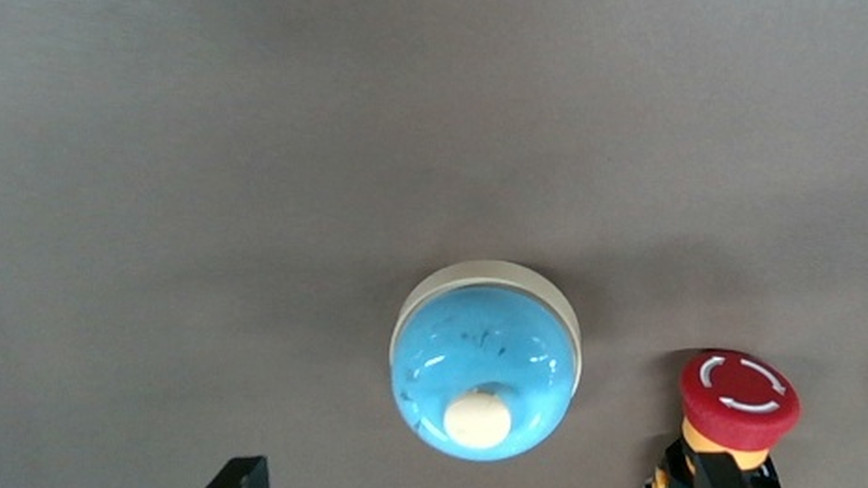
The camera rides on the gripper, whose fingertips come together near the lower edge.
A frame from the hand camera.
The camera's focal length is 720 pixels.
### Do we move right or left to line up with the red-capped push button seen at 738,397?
right

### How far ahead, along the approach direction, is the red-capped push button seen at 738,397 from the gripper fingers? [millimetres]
around 62 mm

